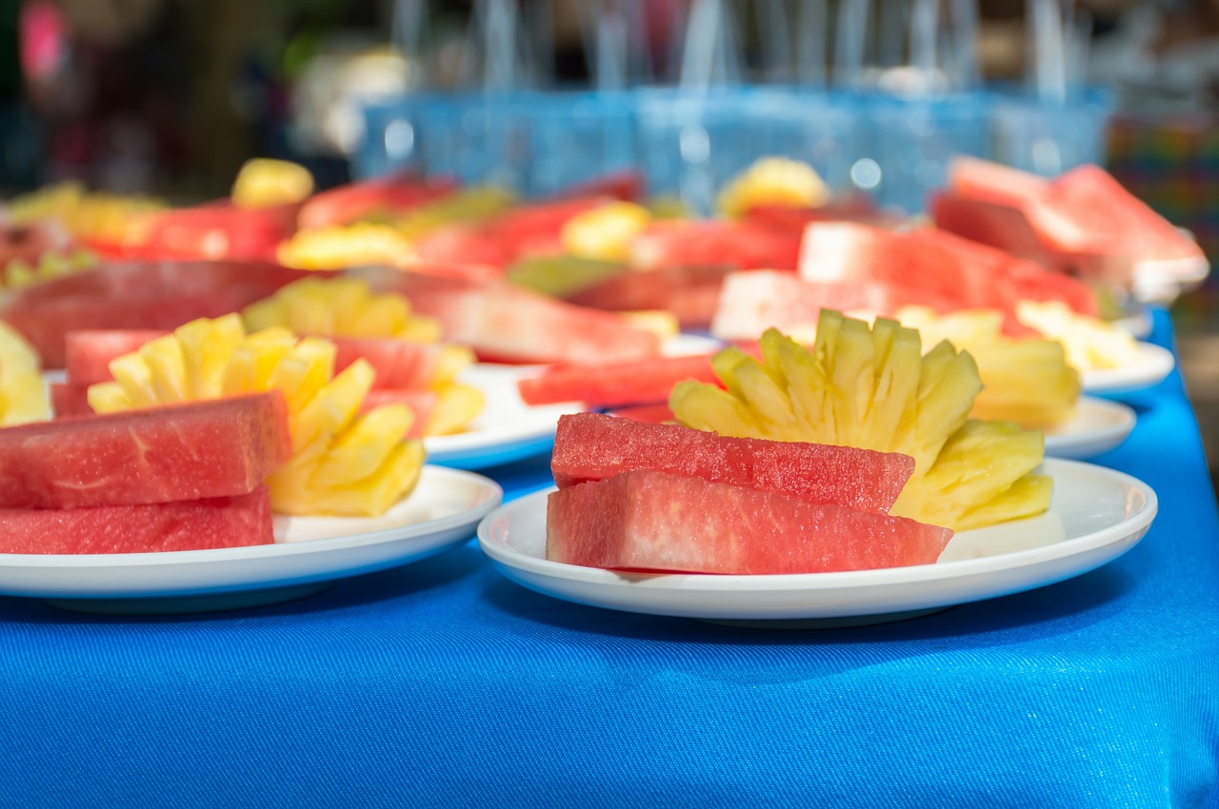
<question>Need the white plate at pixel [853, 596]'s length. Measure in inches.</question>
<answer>Measured along its longest side, the white plate at pixel [853, 596] is about 8 inches.</answer>
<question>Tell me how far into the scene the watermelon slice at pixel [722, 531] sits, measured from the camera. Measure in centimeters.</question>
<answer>The camera sees the watermelon slice at pixel [722, 531] at a depth of 76 centimeters.</answer>
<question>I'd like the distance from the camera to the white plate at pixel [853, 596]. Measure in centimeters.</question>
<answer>The estimated depth of the white plate at pixel [853, 596] from the camera is 74 centimeters.</answer>
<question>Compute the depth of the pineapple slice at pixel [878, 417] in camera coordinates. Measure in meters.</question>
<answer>The estimated depth of the pineapple slice at pixel [878, 417] from the camera is 0.85 meters.</answer>
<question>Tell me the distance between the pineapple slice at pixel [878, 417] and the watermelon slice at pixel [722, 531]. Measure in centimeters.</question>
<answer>Measured point to point, the pineapple slice at pixel [878, 417] and the watermelon slice at pixel [722, 531] are 12 centimeters apart.</answer>
